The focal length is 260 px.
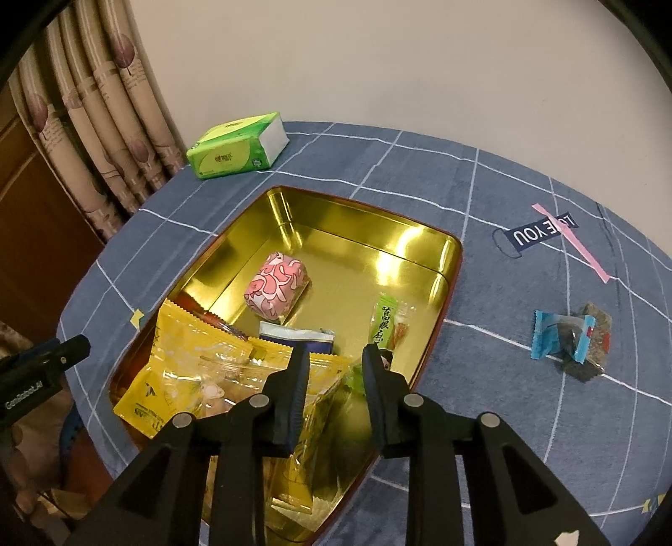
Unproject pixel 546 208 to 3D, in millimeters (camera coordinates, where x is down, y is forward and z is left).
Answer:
(-98, 236, -267)

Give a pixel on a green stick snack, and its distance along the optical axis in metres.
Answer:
(389,321), 0.176 metres

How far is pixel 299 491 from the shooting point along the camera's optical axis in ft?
0.344

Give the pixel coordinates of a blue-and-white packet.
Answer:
[294, 336]

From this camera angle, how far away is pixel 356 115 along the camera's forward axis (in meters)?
0.378

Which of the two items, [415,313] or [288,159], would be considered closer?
[415,313]

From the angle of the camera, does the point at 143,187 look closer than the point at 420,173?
No

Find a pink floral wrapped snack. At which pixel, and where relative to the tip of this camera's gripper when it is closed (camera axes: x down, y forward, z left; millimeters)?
[277, 286], offset (-36, 60, 43)

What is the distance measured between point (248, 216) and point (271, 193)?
0.031 m

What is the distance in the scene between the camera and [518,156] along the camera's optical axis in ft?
0.934

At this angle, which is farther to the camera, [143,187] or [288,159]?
[143,187]

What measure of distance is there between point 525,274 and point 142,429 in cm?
33.0

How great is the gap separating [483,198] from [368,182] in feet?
0.451

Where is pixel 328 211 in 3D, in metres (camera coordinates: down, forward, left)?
(-0.063, 0.218, 0.005)

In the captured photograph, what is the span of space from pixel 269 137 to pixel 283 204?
16.4cm

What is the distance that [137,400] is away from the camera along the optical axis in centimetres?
11.8

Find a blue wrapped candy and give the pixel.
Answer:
(559, 334)

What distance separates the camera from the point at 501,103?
9.46 inches

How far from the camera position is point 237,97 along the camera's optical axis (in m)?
0.445

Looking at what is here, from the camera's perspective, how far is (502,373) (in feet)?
0.502

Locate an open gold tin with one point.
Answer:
(452, 269)

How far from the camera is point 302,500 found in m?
0.103

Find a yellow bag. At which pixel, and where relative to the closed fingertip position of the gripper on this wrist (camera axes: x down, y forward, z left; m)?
(202, 370), offset (0.015, 0.008, 0.082)
